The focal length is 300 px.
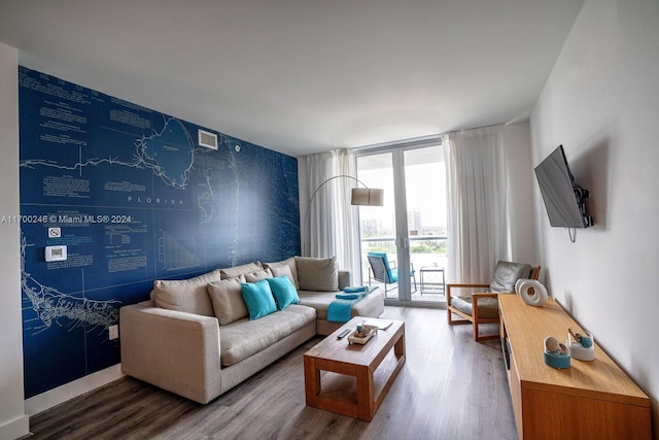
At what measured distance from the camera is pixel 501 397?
2240 millimetres

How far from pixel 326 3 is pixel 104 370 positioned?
3.39m

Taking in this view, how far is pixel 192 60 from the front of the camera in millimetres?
2303

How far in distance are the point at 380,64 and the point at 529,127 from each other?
8.78ft

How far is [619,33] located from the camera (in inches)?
58.7

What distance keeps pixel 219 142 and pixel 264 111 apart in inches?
38.0

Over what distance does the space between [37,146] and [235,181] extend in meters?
2.06

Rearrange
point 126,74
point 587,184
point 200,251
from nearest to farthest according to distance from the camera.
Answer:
point 587,184, point 126,74, point 200,251

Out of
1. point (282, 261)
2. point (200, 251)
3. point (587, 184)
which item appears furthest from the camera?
point (282, 261)

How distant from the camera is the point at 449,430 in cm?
192

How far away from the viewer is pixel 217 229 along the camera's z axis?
3.87m

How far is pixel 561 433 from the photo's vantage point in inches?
56.6

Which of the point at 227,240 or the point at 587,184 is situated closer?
the point at 587,184

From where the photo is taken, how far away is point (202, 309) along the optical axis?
117 inches

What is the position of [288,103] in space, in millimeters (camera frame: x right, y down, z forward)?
(-425, -1217, 3168)

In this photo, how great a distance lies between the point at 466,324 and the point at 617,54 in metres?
3.22

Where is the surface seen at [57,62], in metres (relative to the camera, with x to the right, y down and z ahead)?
(-2.04, -1.18, 2.27)

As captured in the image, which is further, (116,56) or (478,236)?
(478,236)

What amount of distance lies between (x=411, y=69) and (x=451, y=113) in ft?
4.33

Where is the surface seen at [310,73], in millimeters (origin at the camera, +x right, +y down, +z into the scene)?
(-161, -1235, 2559)

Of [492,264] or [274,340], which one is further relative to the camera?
[492,264]

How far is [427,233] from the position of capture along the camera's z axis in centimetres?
474

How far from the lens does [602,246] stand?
1.84 meters
